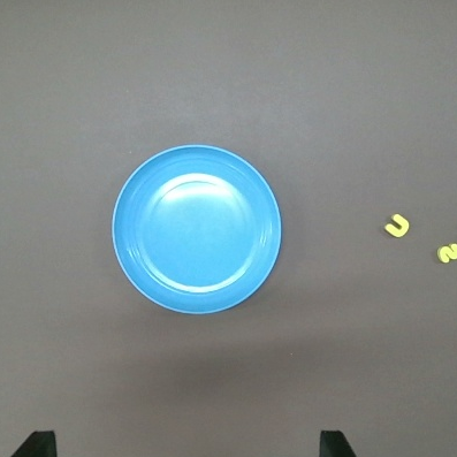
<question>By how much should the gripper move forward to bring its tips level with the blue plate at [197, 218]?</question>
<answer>0.381 metres</answer>
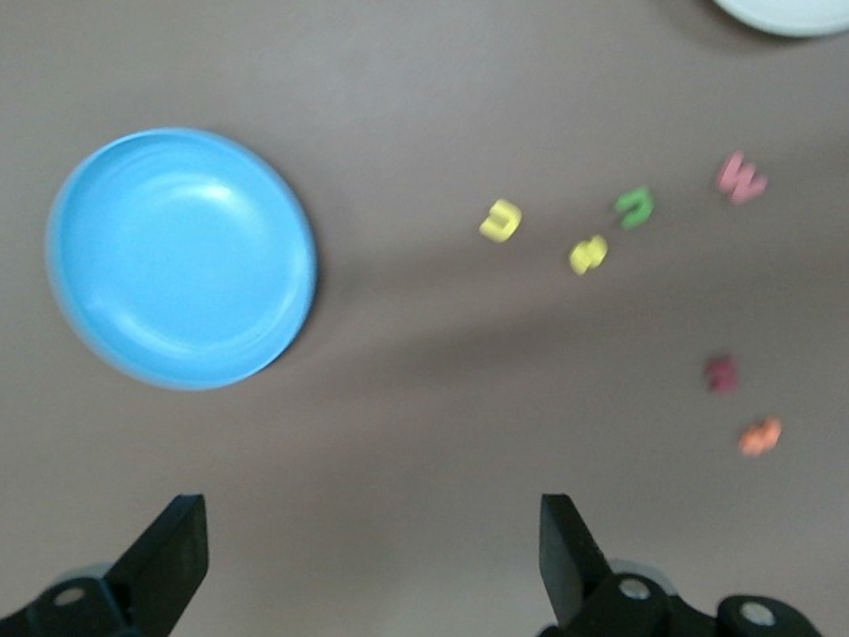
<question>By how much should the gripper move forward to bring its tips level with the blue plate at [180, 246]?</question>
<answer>0.279 metres</answer>
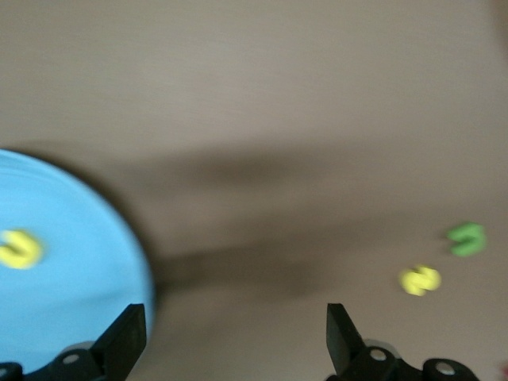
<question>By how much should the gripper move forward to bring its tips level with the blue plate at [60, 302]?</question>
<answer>0.053 metres</answer>
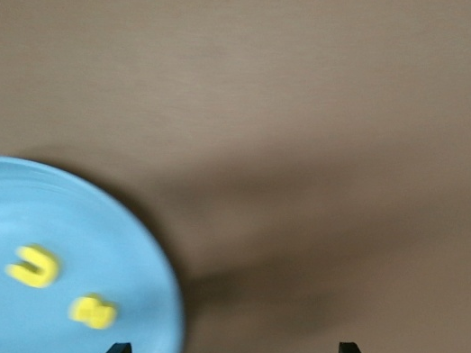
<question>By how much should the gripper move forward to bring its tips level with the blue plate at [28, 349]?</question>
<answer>0.067 metres</answer>
